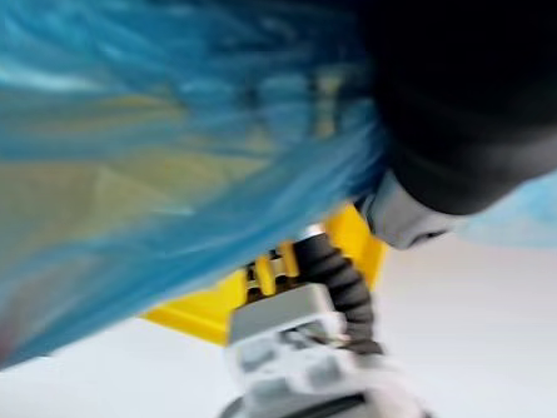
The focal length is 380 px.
the point at (408, 323) range from camera - 313 millimetres
the point at (232, 197) camera range - 86 millimetres
measured depth of the point at (158, 36) - 67 millimetres
the point at (207, 50) camera distance - 70 millimetres
the point at (220, 190) camera depth - 87 millimetres
